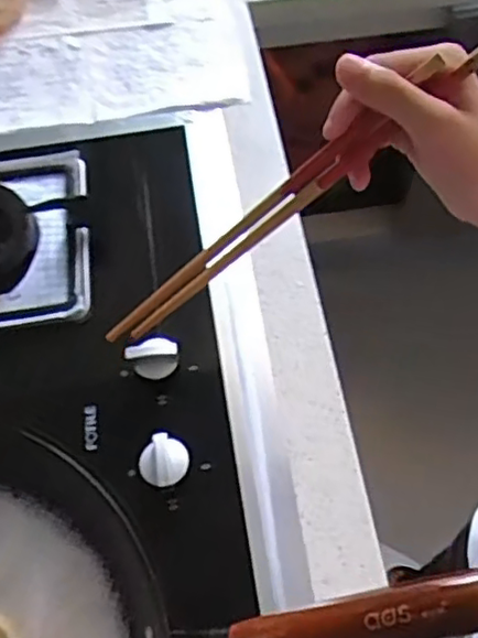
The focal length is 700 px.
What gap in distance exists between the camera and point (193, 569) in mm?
571

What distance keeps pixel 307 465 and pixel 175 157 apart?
386 mm

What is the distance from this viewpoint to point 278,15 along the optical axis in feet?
3.053

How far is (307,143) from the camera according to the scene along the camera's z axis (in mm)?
1359

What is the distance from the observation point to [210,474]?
616mm

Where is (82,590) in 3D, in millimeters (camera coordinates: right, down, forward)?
(-100, 173, 469)

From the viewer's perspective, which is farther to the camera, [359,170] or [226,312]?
[226,312]

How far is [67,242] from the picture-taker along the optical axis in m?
0.724

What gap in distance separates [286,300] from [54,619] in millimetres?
352

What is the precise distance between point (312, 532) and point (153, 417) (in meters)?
0.171

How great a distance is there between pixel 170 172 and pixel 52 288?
203 millimetres

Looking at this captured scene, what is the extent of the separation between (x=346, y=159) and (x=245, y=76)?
52.7 cm

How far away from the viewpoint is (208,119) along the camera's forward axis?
0.801m

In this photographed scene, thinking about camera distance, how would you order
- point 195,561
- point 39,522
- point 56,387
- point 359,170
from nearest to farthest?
point 359,170
point 39,522
point 195,561
point 56,387

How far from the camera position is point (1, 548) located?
0.487 meters

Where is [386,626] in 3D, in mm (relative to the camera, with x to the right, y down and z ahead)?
(78, 162, 379)

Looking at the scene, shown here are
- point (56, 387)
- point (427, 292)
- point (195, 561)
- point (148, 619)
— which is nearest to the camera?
point (148, 619)

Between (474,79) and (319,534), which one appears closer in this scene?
(474,79)

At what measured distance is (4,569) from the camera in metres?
0.481

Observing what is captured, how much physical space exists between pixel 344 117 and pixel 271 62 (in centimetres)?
89.1

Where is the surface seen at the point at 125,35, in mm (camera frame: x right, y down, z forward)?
(-144, -359, 876)

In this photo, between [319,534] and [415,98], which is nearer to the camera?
[415,98]

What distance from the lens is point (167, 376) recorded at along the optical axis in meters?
0.645
